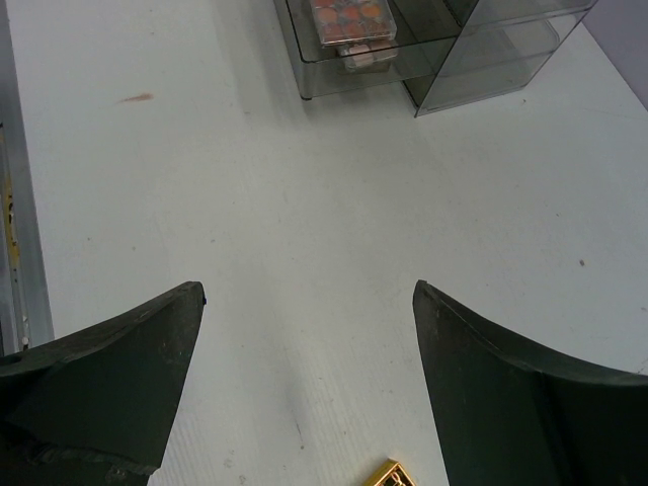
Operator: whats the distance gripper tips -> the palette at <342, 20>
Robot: Straight-line range from the fingertips to the palette at <342, 20>: 0.313 m.
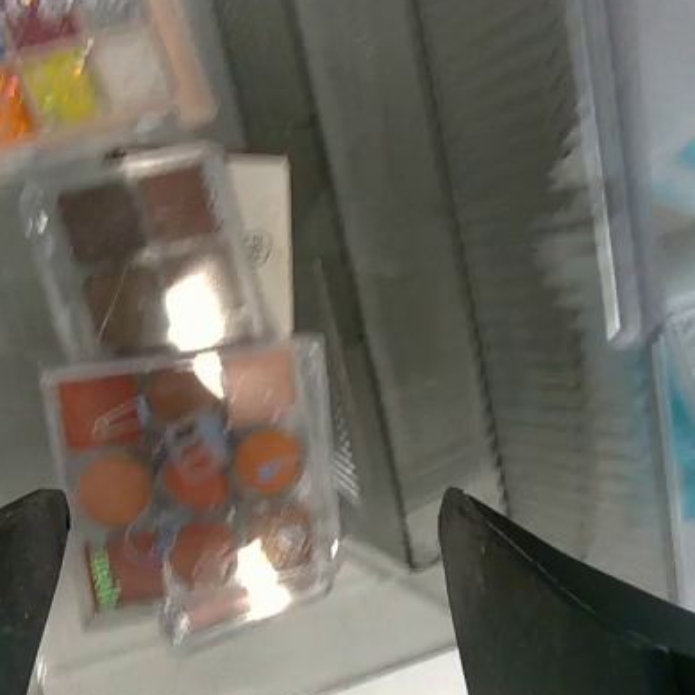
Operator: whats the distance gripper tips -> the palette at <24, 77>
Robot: Straight-line range from the fingertips to the palette at <24, 77>: 0.122 m.
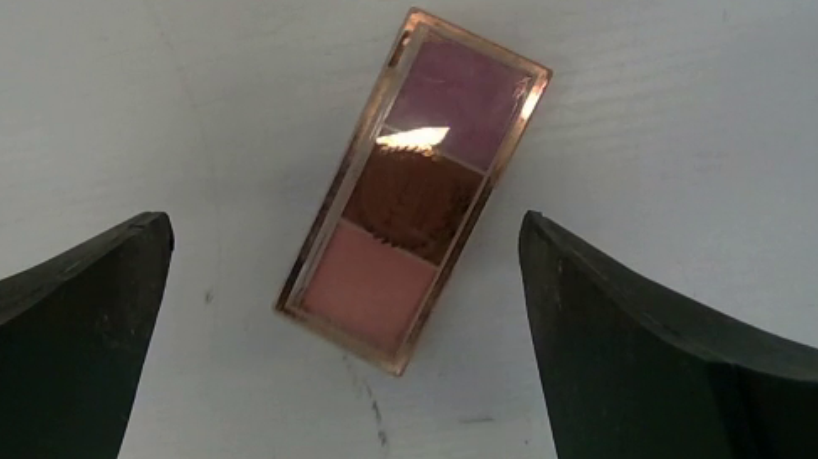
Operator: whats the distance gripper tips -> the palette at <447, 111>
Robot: Straight-line range from the fingertips to the palette at <447, 111>: 0.069 m.
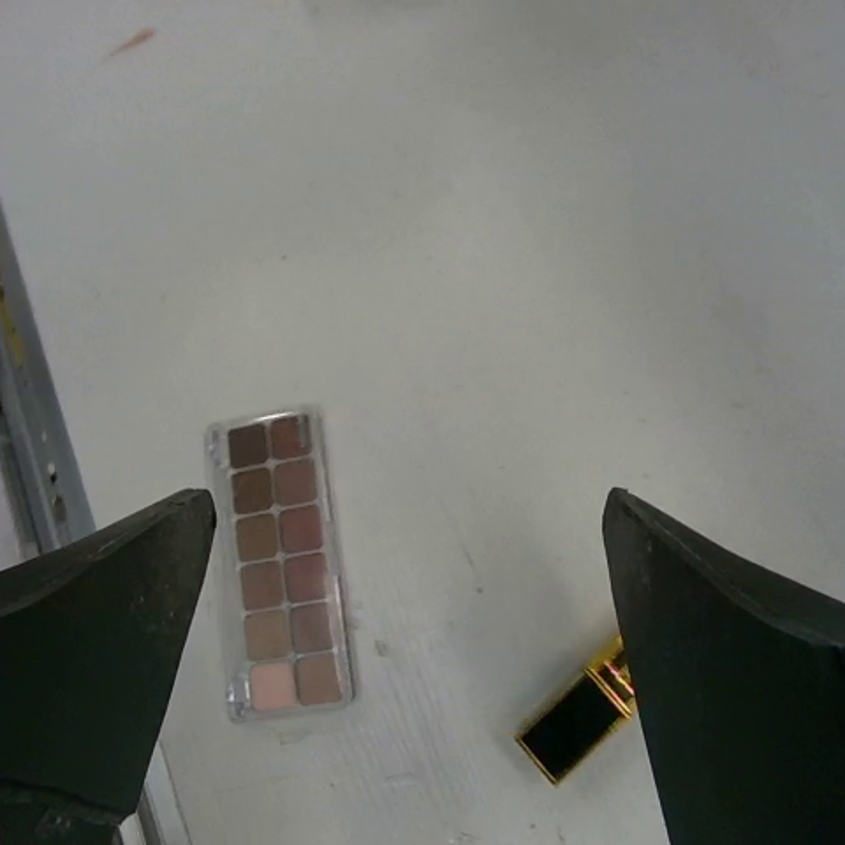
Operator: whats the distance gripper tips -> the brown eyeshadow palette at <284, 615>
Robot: Straight-line range from the fingertips to the brown eyeshadow palette at <284, 615>: 0.169 m.
